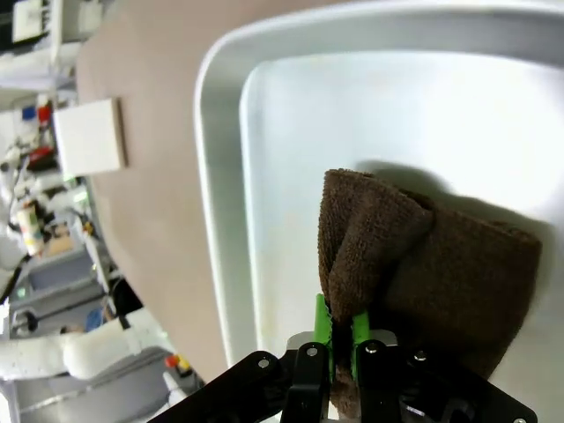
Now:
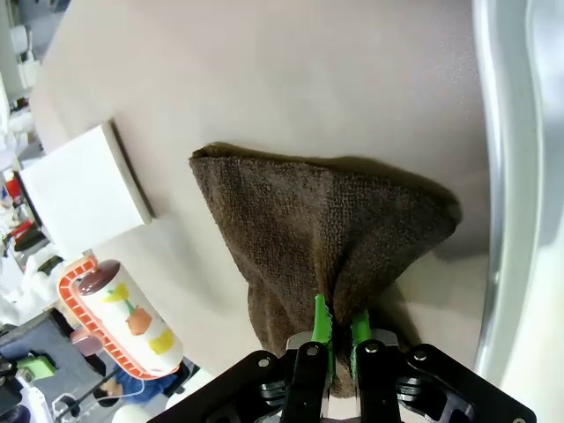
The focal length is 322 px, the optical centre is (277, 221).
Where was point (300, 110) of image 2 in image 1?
[181, 124]
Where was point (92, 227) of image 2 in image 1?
[88, 161]
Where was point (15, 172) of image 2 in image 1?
[49, 100]
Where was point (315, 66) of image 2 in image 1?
[186, 105]
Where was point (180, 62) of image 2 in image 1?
[149, 81]
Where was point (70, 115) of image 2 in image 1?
[99, 82]
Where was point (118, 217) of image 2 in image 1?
[105, 159]
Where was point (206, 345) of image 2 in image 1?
[143, 273]
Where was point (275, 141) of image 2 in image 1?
[173, 136]
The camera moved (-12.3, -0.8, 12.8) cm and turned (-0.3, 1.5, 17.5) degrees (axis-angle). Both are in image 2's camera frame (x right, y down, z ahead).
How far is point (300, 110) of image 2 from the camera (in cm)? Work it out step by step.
In image 1: (181, 124)
Lens distortion: too large to triangulate
Depth by eye ≈ 13.4 cm
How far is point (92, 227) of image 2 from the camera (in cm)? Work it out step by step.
In image 1: (88, 161)
Lens distortion: too large to triangulate
Depth by eye ≈ 26.7 cm
